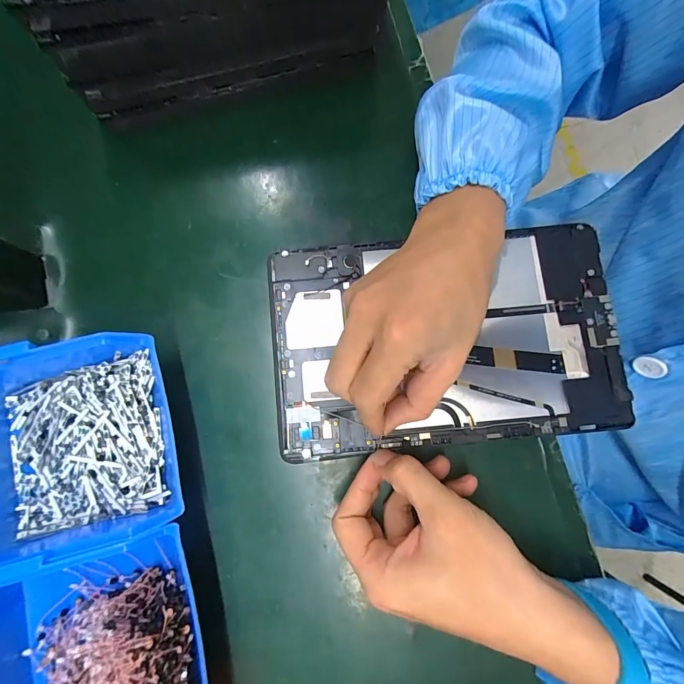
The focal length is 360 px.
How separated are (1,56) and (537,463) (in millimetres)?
638

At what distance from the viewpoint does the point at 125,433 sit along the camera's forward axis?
24.7 cm

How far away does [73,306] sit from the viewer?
285mm

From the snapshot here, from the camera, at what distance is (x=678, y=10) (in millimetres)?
203

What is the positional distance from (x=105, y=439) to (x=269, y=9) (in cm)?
31.8

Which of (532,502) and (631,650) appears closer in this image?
(631,650)

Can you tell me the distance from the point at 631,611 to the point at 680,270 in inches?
8.31

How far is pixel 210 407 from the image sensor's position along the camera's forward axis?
270 mm

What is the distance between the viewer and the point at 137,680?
0.624ft

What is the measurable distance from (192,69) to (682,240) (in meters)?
0.372

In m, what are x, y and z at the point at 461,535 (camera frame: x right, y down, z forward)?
(0.062, 0.100, 0.185)

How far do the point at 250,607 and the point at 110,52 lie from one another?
0.405 meters

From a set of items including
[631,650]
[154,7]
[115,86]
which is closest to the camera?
[631,650]

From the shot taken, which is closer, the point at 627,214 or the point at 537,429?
the point at 537,429

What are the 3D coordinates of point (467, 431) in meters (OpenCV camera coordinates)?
(0.086, 0.061, 0.243)

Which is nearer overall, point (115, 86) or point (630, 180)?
point (115, 86)

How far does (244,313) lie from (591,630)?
28.3cm

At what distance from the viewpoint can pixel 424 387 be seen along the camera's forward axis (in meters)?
0.214

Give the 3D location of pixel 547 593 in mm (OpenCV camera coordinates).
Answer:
(101, 124, 175)

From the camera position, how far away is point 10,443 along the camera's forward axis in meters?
0.261

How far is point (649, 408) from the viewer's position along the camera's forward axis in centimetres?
27.8

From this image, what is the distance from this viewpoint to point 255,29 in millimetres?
259

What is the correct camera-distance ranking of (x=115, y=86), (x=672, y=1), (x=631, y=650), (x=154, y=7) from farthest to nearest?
(x=115, y=86) → (x=154, y=7) → (x=672, y=1) → (x=631, y=650)
